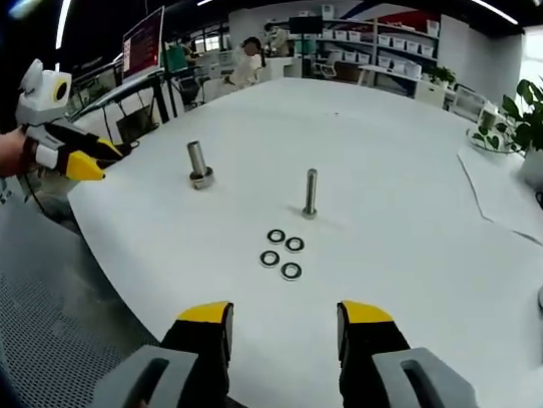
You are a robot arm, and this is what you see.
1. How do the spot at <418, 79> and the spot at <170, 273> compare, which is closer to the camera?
The spot at <170, 273>.
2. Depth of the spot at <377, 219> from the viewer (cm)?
Around 23.1 cm.
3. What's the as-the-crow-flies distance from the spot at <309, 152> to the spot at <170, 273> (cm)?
Around 28.5 cm.
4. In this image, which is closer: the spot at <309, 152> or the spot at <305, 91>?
The spot at <309, 152>.
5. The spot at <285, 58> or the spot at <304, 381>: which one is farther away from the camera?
The spot at <285, 58>.
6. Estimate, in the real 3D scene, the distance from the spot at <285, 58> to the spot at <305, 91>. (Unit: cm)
Around 314.0 cm.
